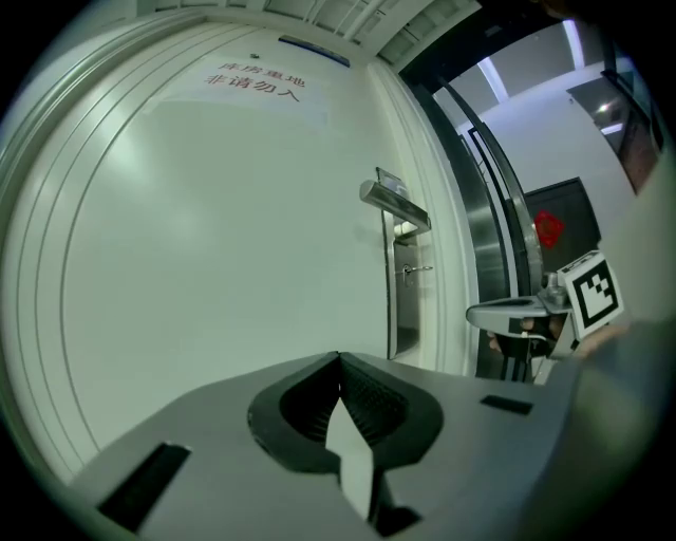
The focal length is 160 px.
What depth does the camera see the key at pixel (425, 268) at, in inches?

Approximately 10.7 in

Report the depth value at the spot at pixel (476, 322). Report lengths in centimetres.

Approximately 16.6 cm

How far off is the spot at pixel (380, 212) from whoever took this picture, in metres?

Approximately 0.253 m

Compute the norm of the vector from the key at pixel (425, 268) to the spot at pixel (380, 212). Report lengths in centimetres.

Approximately 13.0 cm

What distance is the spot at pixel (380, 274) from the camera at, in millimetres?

Approximately 232 mm

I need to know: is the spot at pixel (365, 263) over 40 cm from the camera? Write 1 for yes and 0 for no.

0

